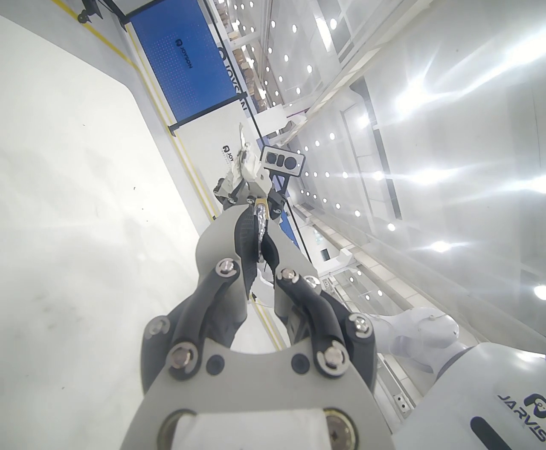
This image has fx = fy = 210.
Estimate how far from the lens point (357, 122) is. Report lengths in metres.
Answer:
5.367 metres
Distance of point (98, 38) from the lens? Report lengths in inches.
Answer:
70.2 inches
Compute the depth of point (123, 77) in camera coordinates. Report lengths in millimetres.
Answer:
2082 millimetres
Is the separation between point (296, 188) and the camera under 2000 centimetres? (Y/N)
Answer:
Y
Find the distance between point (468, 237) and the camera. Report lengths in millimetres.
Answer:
3837 millimetres
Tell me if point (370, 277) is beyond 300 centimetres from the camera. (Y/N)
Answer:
Y
